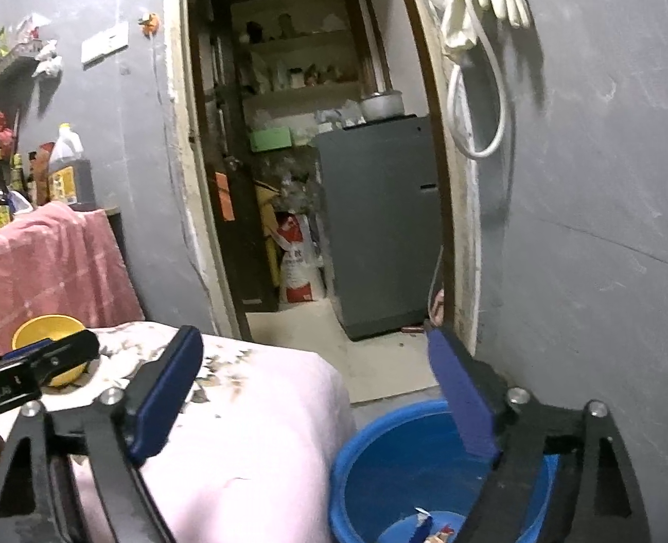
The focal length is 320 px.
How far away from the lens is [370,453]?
1.208 feet

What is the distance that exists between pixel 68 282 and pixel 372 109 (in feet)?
4.039

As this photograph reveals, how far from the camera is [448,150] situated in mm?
791

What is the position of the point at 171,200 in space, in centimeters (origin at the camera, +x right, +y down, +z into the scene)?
(-42.3, -18.0, 73.2)

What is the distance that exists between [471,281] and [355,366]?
0.558 m

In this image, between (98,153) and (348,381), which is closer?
(98,153)

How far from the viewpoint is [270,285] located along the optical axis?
170.7 centimetres

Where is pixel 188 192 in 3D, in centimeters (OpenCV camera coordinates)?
(-37.4, -20.1, 73.3)

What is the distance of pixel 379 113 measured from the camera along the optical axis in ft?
3.898

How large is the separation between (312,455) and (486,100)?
86.6 centimetres

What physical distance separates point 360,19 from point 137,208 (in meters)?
1.842

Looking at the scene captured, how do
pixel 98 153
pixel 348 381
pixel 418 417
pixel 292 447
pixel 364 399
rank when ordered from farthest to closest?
pixel 348 381
pixel 364 399
pixel 98 153
pixel 418 417
pixel 292 447

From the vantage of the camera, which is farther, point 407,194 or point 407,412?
point 407,194

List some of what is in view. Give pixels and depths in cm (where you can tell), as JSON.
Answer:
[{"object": "grey fridge", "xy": [384, 217], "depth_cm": 117.2}, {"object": "blue plastic bucket", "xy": [398, 465], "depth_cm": 40.7}, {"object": "open doorway", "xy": [317, 176]}]

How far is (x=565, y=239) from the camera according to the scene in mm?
560

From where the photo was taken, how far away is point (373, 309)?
129.7 cm

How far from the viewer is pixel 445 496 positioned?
0.421m

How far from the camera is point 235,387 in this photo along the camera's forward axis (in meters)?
0.361
